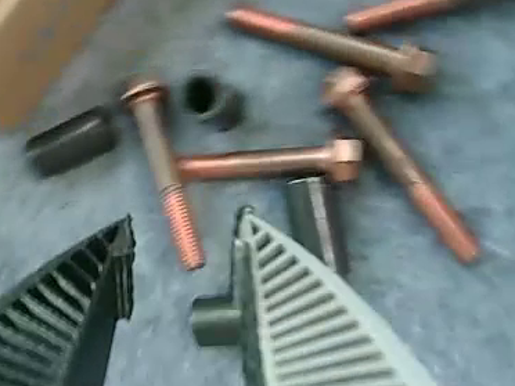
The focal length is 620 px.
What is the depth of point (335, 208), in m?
0.21
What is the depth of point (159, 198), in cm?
24.4
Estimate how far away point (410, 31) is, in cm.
21.6
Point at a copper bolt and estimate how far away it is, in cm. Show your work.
Pixel: (346, 83)
Endpoints: (331, 73), (478, 246)
Size in the image = √((478 - 331)² + (246 - 73)²) = 227 px
Actual size ≈ 7.2 cm
Depth = focal length · actual size / size in the image = 620 · 7.2 / 227 = 19.7 cm
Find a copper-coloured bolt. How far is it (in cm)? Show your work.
Pixel: (411, 68)
Endpoints: (243, 7), (434, 78)
Size in the image = √((434 - 243)² + (78 - 7)²) = 204 px
Actual size ≈ 7.1 cm
Depth = focal length · actual size / size in the image = 620 · 7.1 / 204 = 21.6 cm
